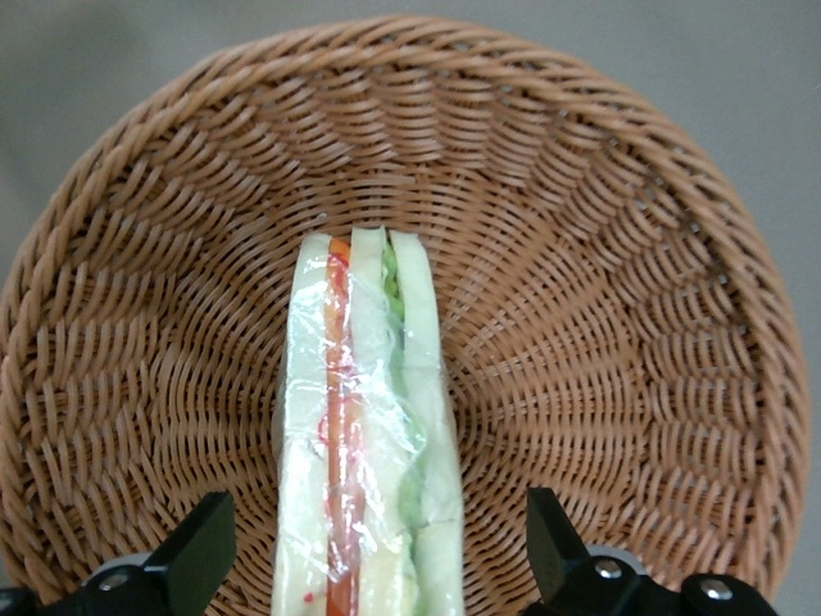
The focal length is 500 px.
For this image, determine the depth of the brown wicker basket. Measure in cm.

21.8 cm.

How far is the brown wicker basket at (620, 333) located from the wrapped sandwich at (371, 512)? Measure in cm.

13.5 cm.

